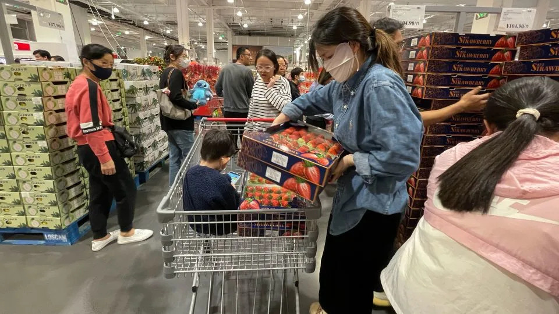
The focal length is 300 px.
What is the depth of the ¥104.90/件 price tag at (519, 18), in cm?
276.0
